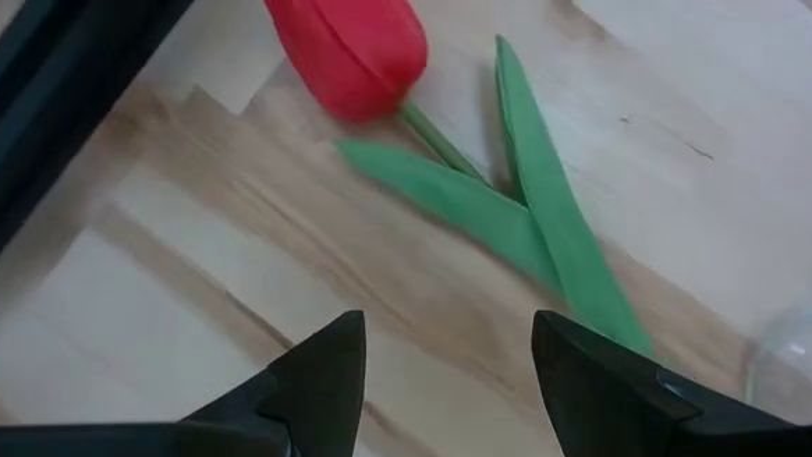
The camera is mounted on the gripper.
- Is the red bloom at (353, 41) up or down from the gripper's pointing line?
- It's up.
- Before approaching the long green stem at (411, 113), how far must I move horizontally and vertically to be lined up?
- You'd go 0.9 cm left and 4.9 cm up.
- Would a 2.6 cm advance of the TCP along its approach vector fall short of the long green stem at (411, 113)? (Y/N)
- Y
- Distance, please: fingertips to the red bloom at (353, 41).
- 7.6 cm from the fingertips.
